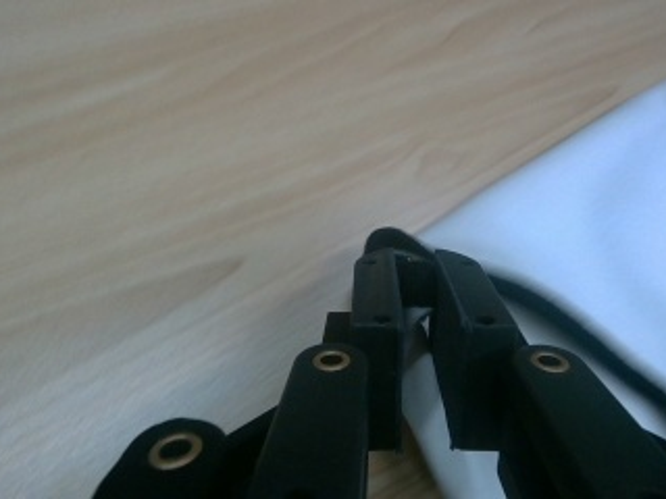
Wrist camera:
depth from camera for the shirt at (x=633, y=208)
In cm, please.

Looks like 14.3 cm.

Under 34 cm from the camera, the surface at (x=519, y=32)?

yes

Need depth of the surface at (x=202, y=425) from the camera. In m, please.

0.062 m.

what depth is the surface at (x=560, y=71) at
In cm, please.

About 18.9 cm from the camera.

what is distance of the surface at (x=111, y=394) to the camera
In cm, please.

The surface at (x=111, y=394) sits about 10.4 cm away.

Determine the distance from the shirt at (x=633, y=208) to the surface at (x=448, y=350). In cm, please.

10.7 cm

